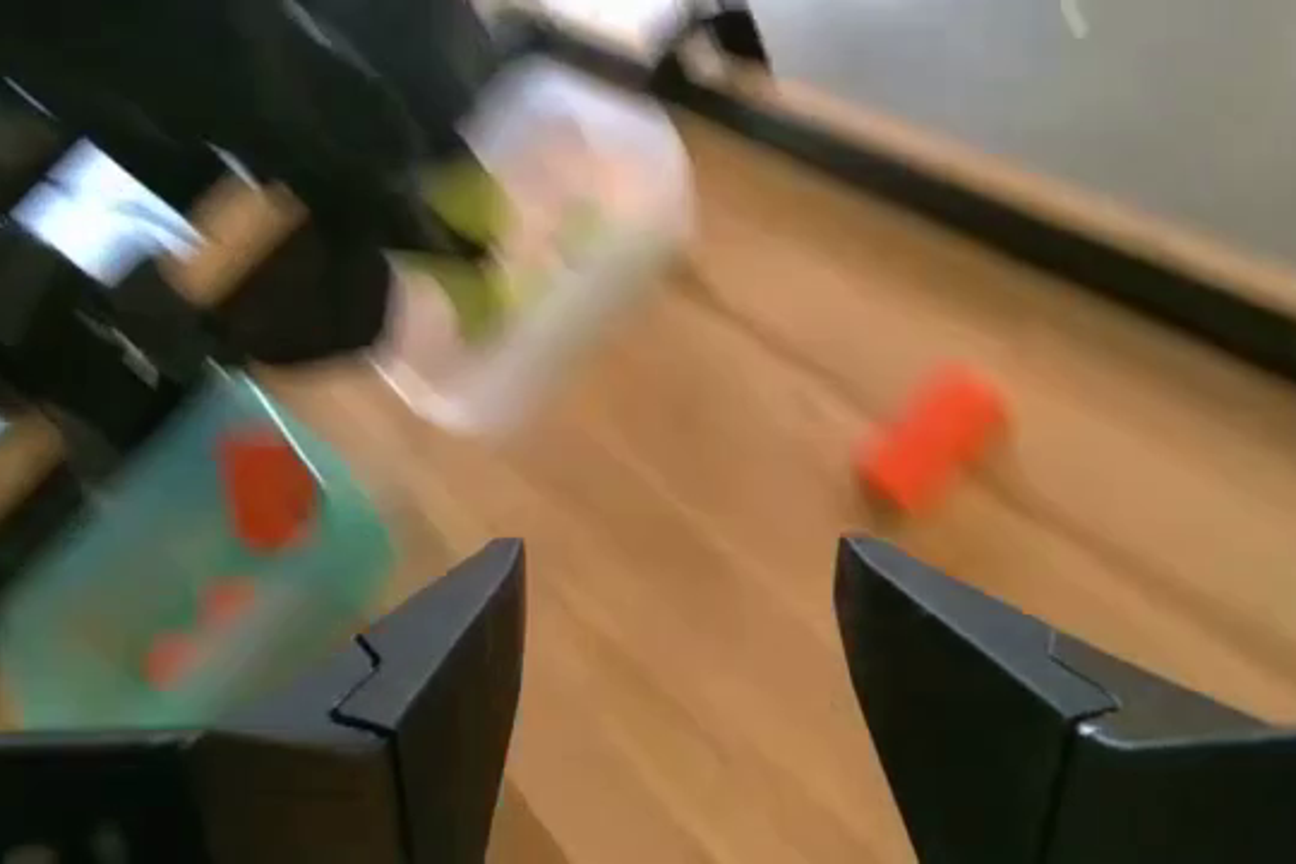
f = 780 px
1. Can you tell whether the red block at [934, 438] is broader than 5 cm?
no
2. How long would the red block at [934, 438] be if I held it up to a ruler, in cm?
It measures roughly 6.8 cm.
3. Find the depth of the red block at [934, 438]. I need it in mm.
The depth is 319 mm.
